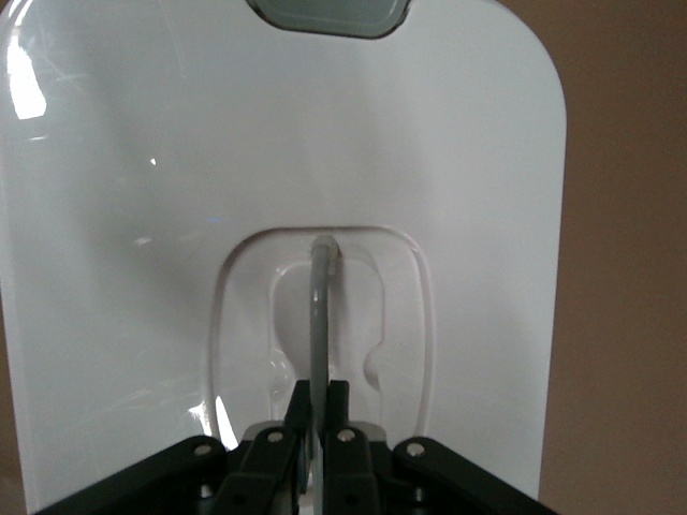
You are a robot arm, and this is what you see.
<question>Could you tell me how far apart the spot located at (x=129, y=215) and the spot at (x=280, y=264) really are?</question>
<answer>approximately 5.9 centimeters</answer>
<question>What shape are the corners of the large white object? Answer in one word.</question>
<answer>Rounded</answer>
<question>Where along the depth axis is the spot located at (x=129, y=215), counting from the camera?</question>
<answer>approximately 15.3 centimeters</answer>
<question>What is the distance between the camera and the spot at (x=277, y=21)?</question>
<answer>approximately 15.3 centimeters</answer>
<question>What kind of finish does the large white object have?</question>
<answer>Smooth and glossy</answer>
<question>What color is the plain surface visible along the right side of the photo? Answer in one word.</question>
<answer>Brown</answer>
